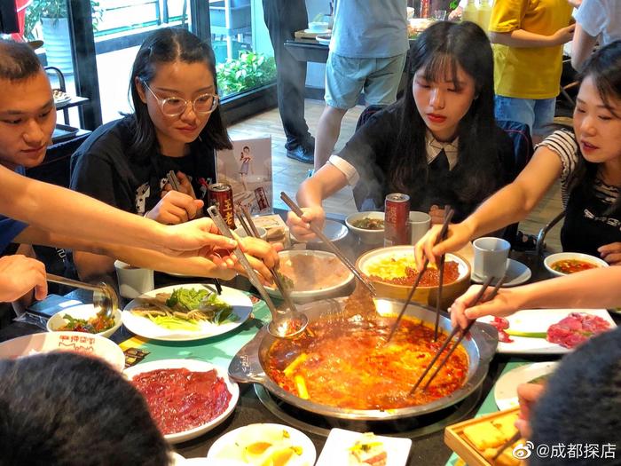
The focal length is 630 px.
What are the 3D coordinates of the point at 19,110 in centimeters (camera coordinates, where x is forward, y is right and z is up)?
(188, -87, 37)

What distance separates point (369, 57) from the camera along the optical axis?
488 cm

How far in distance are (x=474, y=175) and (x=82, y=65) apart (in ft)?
12.1

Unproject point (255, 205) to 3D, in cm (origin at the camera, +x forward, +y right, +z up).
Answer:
(246, -22, 11)

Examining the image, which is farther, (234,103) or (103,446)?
(234,103)

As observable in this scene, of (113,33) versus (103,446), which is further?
(113,33)

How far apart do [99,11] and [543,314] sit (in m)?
4.75

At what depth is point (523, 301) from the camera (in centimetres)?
153

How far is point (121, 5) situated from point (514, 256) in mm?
4650

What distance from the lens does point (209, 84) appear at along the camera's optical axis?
88.3 inches

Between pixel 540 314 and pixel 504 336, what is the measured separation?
17 centimetres

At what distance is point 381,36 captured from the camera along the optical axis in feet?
15.9

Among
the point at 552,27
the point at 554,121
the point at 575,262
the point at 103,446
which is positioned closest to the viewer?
the point at 103,446

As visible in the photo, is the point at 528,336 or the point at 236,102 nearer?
the point at 528,336

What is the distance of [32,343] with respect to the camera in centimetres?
158

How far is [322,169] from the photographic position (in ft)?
8.79

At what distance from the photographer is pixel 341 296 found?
6.15 ft

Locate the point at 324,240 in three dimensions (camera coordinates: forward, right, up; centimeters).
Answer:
(194, 4, -2)

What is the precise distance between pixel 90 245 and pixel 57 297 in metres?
0.21

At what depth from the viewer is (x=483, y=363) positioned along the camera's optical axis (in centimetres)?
145

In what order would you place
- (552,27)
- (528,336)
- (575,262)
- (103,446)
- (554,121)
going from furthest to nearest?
1. (554,121)
2. (552,27)
3. (575,262)
4. (528,336)
5. (103,446)

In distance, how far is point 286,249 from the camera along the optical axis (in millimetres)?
2193

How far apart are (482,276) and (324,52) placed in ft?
13.3
